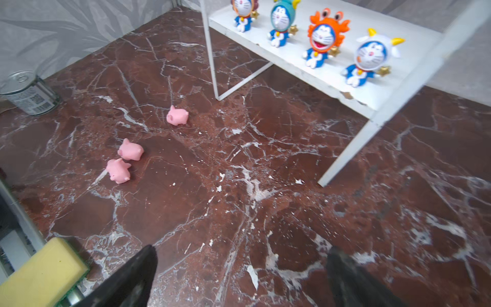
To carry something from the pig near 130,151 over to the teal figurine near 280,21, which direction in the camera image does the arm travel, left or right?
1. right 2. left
1
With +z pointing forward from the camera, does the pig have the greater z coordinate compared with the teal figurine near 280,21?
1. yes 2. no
1
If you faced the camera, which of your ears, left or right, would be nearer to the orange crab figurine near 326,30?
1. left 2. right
1
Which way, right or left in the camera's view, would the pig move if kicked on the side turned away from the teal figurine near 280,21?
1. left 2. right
2
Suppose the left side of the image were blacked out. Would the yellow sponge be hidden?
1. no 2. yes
2
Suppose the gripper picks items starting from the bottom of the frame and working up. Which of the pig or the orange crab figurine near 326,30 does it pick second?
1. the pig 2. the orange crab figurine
2
